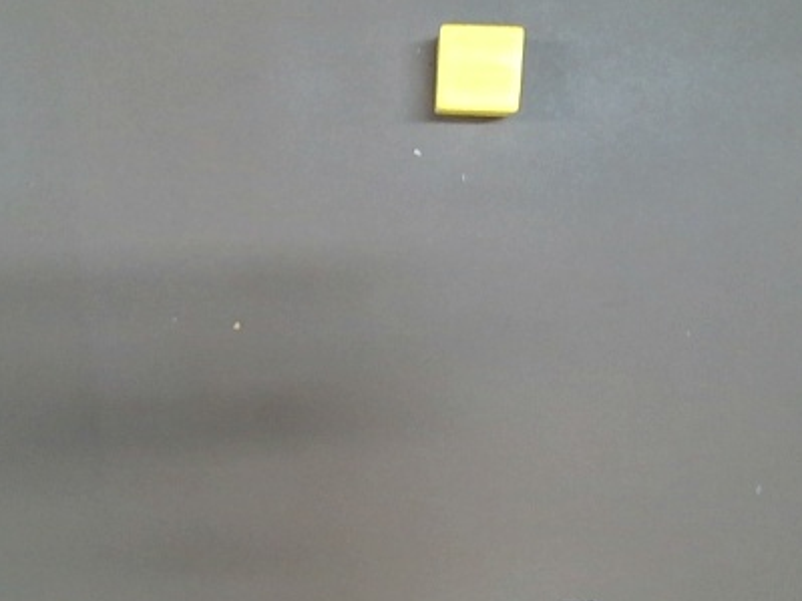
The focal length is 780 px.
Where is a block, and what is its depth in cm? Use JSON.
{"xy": [479, 67], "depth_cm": 46.3}
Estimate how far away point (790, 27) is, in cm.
49.3
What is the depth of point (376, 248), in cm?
53.2
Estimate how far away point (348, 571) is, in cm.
57.7
